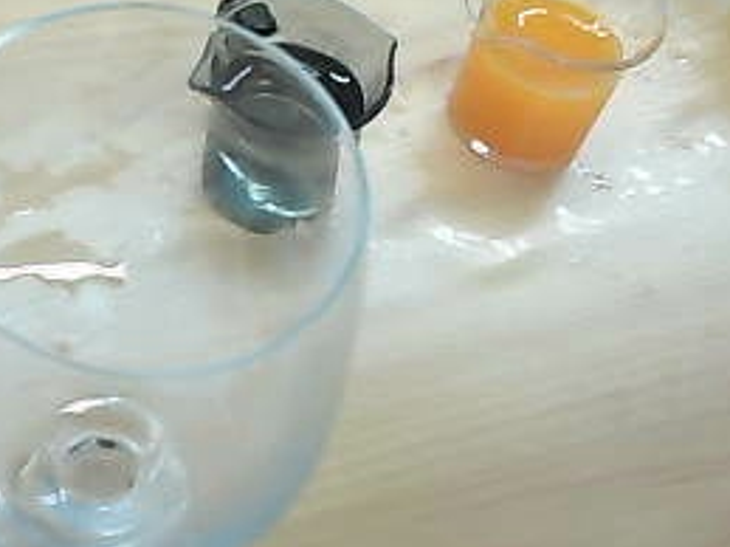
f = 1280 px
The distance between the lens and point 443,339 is 41.0 cm.
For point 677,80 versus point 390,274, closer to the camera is point 390,274.
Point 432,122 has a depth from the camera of 45.6 cm.
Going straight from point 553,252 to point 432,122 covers 6.3 cm.
